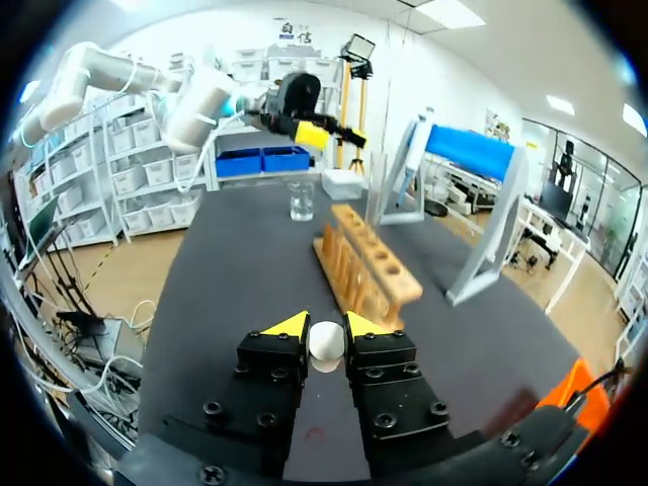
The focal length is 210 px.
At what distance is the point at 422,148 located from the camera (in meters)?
0.379

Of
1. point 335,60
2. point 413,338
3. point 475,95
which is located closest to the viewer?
point 413,338

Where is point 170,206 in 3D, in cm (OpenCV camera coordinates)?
(-147.9, -29.1, 159.0)

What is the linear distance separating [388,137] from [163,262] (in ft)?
9.572

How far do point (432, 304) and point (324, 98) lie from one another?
88.48 inches

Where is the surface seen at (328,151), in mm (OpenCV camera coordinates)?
(1, -959, 2260)

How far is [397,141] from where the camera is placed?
2601mm

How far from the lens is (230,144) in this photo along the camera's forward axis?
2.032m

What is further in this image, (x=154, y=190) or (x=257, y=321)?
(x=154, y=190)

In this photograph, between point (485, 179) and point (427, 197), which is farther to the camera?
point (427, 197)

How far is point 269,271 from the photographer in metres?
0.361

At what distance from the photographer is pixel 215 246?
0.412 m

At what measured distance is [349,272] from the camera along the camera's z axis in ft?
0.955

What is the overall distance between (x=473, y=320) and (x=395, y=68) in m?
3.010

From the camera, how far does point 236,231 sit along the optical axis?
18.51 inches

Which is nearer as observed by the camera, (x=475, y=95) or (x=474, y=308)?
(x=474, y=308)

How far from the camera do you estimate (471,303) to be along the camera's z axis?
302 mm

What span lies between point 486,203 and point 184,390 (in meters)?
3.835

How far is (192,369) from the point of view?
0.186m

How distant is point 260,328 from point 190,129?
0.362 metres

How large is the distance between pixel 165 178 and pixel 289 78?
6.460ft

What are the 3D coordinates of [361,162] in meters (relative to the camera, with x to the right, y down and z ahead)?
(0.349, -0.776, 2.114)

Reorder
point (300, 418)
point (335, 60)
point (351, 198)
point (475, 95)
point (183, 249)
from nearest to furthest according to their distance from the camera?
1. point (300, 418)
2. point (183, 249)
3. point (351, 198)
4. point (335, 60)
5. point (475, 95)
